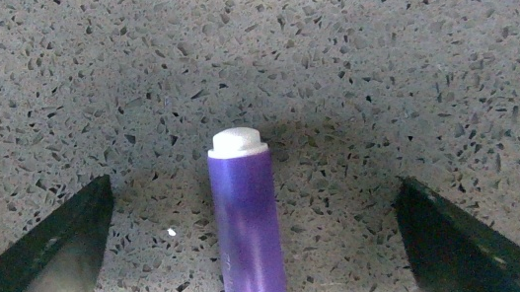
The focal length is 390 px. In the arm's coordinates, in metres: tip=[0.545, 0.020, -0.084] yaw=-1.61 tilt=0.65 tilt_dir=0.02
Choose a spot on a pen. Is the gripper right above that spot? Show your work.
Pen: pixel (247, 239)
Where the gripper would land: (249, 193)
Error right in the image ≈ -0.001 m
Error up in the image ≈ -0.010 m
Image right, in the arm's axes = (cos(yaw), sin(yaw)) = (cos(-1.61), sin(-1.61)) = (-0.039, -0.999)
Image up, in the arm's axes = (-sin(yaw), cos(yaw)) = (0.999, -0.039)
Move = error right × image right + error up × image up = -0.001 × (-0.039, -0.999) + (-0.010) × (0.999, -0.039) = (-0.010, 0.001) m
New position = tip + move = (0.545, 0.020) + (-0.010, 0.001) = (0.535, 0.021) m
Length of the move = √((-0.010)² + 0.001²) = 0.010 m
Lined up (within 0.02 m)? 0.010 < 0.02, so yes
